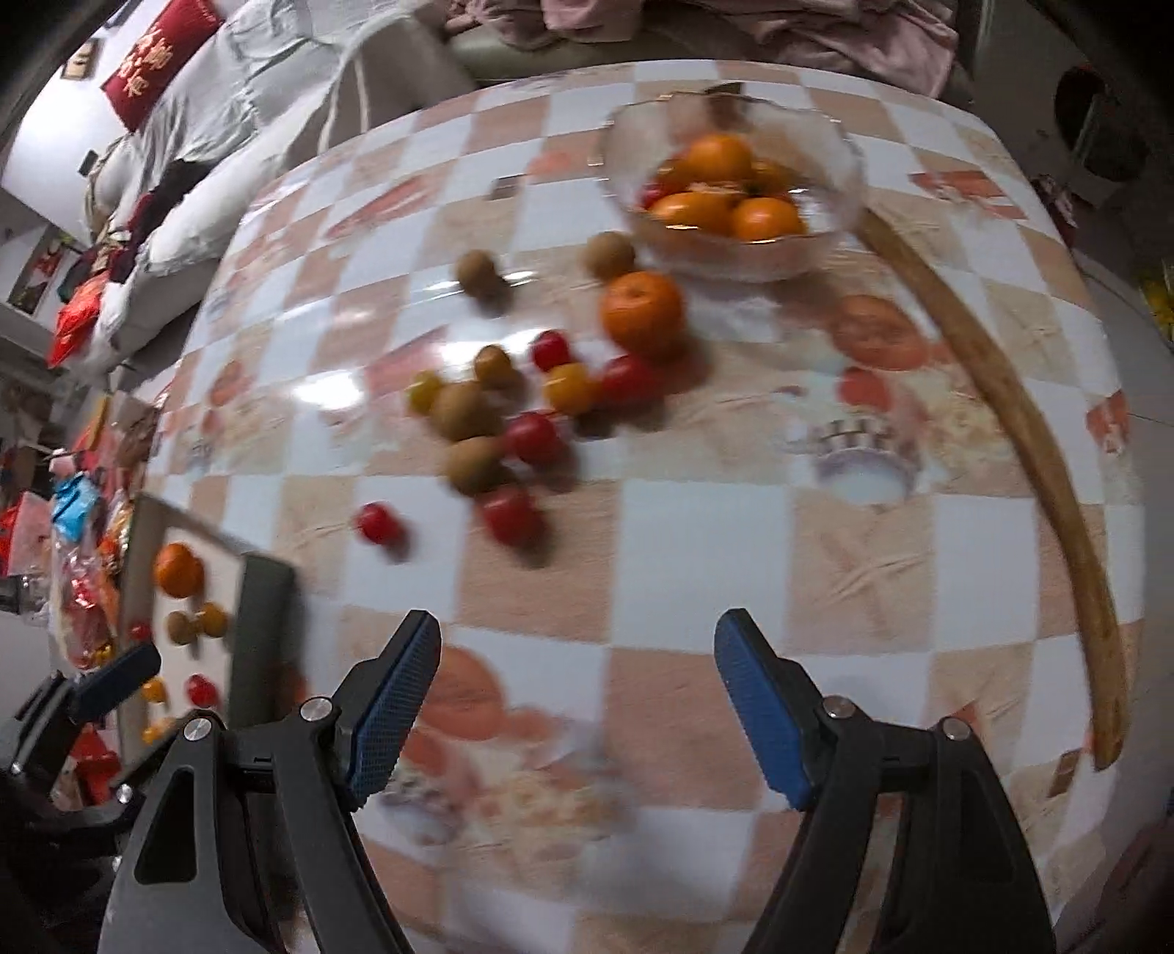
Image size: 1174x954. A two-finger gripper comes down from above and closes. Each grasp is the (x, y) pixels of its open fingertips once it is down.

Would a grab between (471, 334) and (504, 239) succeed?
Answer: Yes

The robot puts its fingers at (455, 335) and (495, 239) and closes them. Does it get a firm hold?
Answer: Yes

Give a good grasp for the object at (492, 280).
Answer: [[446, 291], [523, 276]]

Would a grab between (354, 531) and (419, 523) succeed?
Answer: Yes

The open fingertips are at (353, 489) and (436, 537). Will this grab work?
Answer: Yes

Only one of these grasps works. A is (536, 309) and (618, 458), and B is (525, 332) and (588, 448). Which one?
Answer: A

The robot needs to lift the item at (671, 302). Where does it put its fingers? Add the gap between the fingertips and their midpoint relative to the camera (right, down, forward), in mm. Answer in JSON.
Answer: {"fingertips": [[583, 318], [670, 405]], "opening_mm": 57, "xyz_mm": [20, -59, 178]}

